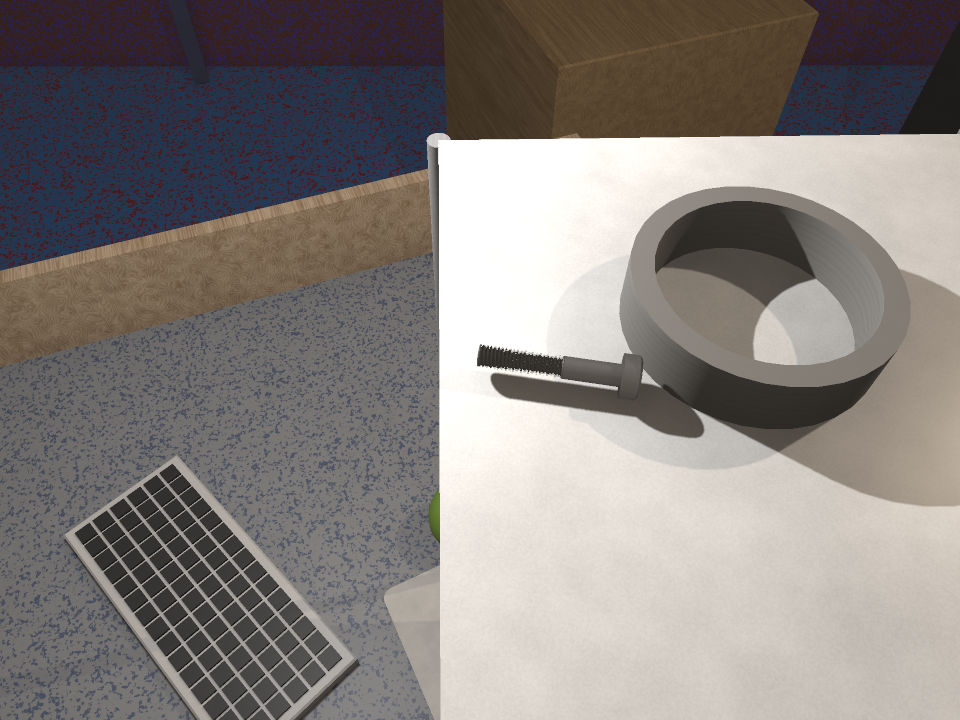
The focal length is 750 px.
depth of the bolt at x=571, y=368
24.7 cm
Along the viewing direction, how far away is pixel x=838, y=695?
19.7 cm
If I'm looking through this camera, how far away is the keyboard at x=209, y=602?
71.0 cm
